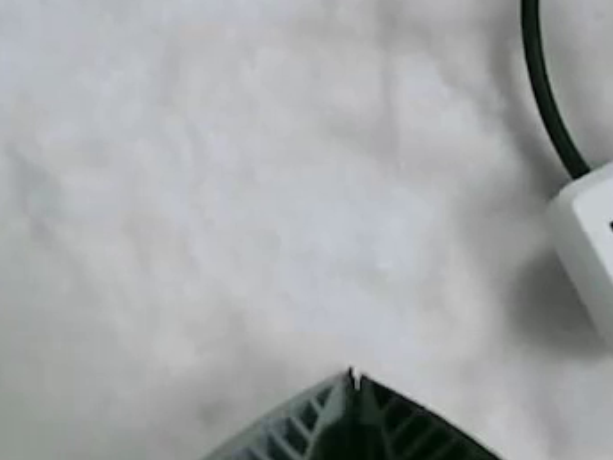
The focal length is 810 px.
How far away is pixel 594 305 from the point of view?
11.2cm

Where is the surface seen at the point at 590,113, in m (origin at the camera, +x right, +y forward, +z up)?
(0.047, 0.130, 0.019)

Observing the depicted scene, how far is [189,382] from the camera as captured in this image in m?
0.139

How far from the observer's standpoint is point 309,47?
14.2 centimetres

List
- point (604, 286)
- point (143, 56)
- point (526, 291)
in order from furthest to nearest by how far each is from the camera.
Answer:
point (143, 56)
point (526, 291)
point (604, 286)

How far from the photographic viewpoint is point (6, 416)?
0.146 meters

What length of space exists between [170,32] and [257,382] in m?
0.064

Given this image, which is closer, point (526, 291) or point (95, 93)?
point (526, 291)

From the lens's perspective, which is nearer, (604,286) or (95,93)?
(604,286)

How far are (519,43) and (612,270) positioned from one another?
4.6 centimetres

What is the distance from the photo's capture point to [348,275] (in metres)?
0.135

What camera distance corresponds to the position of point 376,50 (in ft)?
0.455

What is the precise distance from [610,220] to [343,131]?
0.163ft

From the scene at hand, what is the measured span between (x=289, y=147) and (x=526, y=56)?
4.2 centimetres

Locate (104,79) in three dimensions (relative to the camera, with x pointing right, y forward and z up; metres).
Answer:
(-0.036, 0.150, 0.027)

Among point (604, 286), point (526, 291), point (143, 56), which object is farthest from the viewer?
point (143, 56)

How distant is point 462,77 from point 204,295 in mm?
57

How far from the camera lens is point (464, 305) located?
130 mm

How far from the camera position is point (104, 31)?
0.151 meters

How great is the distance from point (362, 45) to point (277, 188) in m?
0.029

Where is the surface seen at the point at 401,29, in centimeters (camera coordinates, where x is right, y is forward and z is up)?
(1.6, 13.8, 3.4)

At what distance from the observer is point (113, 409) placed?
0.141 m
